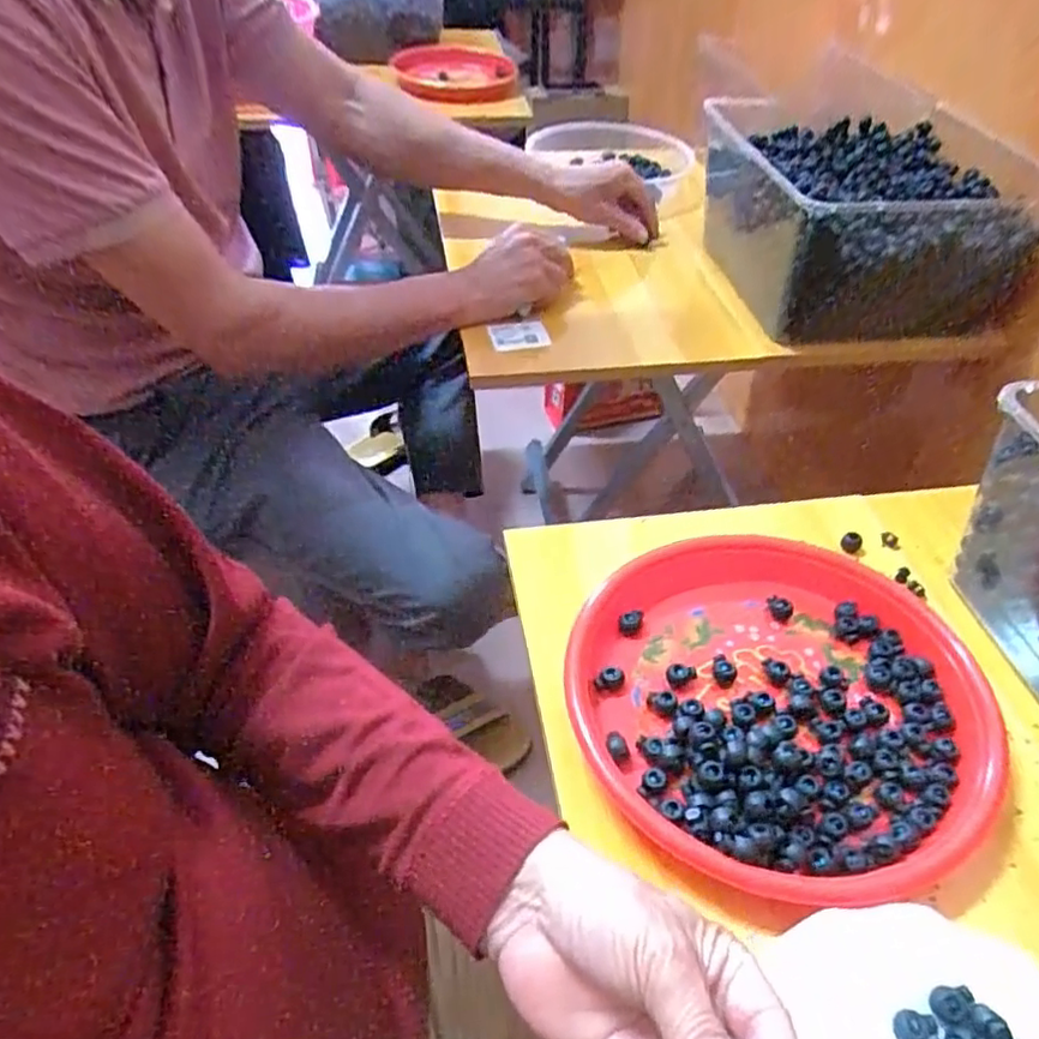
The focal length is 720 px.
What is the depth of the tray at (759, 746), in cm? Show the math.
Endpoints: (571, 724), (1004, 724)
Real size ≈ 26.9 cm
Apparent size = 1004 − 571 = 433 px
Distance from the camera = focal length × real size ÷ apparent size = 720 × 26.9 ÷ 433 = 44.7 cm
